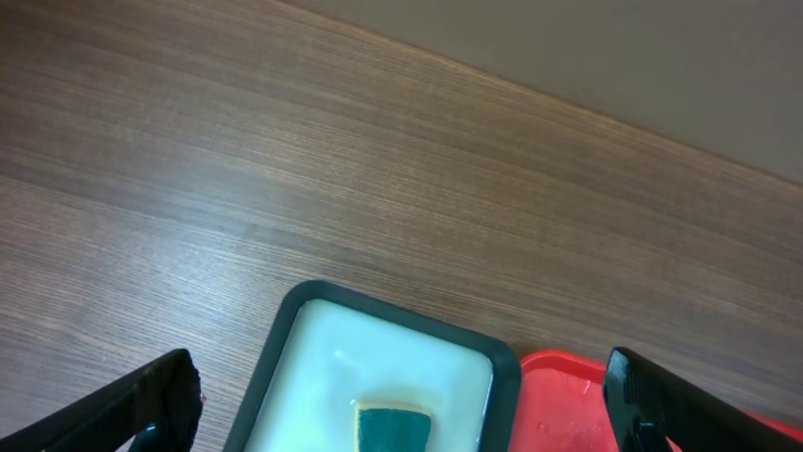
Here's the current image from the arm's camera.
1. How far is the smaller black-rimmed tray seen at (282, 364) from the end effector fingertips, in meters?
roughly 0.254 meters
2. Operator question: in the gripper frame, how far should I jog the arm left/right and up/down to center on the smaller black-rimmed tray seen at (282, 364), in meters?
left: 0.094 meters / down: 0.165 meters
